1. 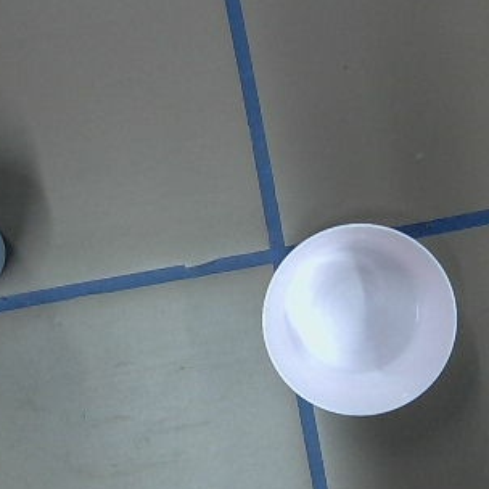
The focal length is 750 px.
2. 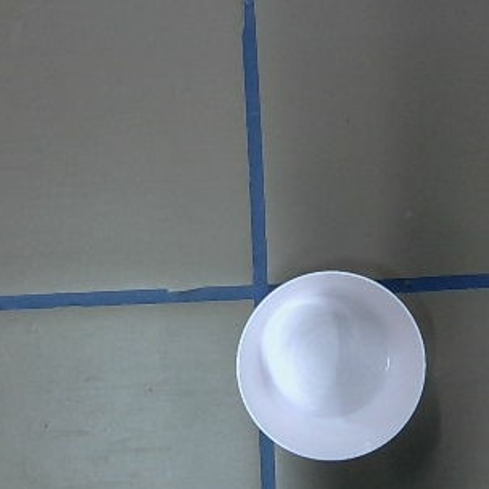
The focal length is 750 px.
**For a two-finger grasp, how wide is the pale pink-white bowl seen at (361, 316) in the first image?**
around 0.123 meters

